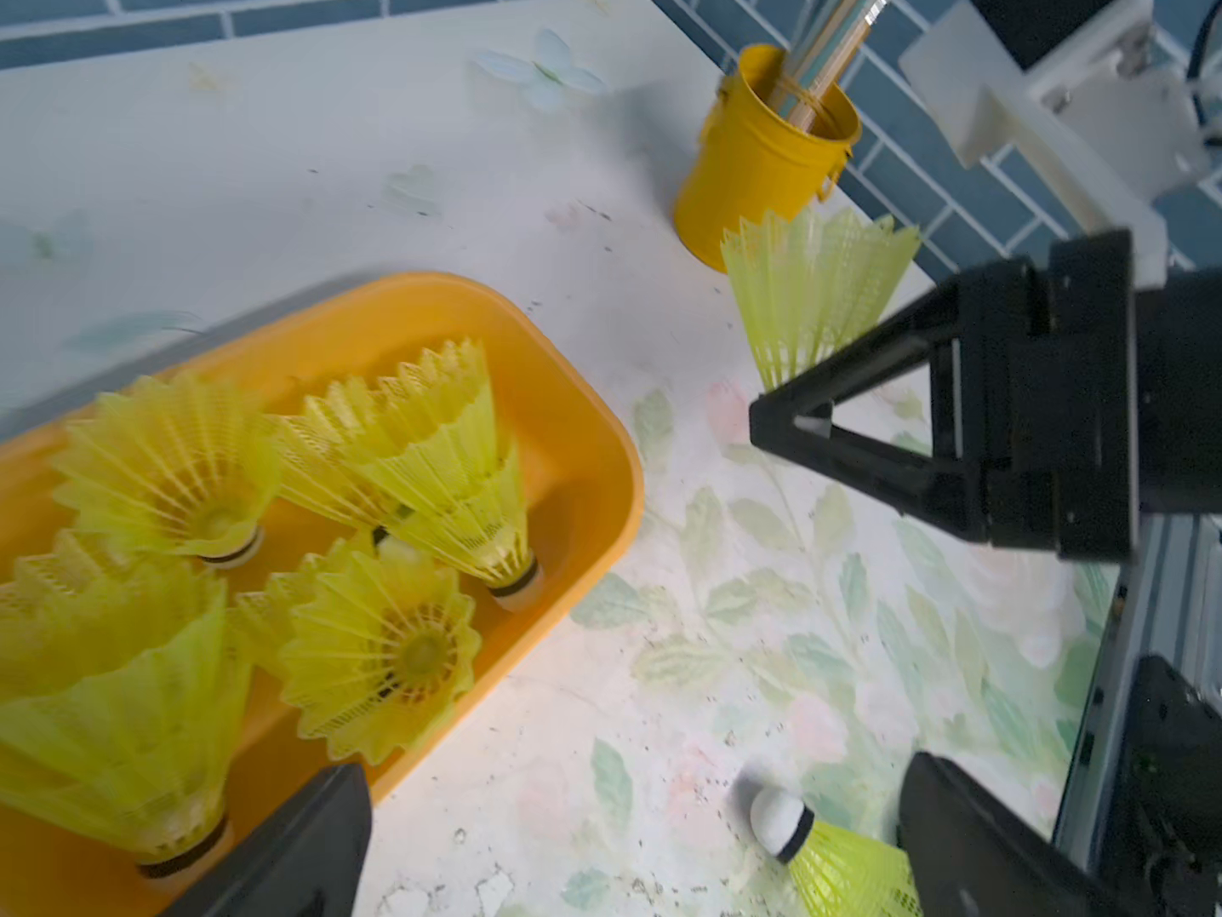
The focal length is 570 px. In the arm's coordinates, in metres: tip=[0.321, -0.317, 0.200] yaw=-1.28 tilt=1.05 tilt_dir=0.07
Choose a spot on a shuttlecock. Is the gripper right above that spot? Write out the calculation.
Shuttlecock: at (813, 272)
Where the gripper would land: (475, 796)
Error right in the image ≈ 0.071 m
Error up in the image ≈ 0.142 m
Image right, in the arm's axes = (cos(yaw), sin(yaw)) = (cos(-1.28), sin(-1.28)) = (0.287, -0.958)
Image up, in the arm's axes = (-sin(yaw), cos(yaw)) = (0.958, 0.287)
Move = error right · image right + error up · image up = 0.071 · (0.287, -0.958) + 0.142 · (0.958, 0.287) = (0.156, -0.027) m
Goal = tip + move = (0.321, -0.317) + (0.156, -0.027) = (0.477, -0.344) m
Distance to move = √(0.156² + (-0.027)²) = 0.158 m
Lined up (within 0.02 m)? 0.158 ≥ 0.02, so no
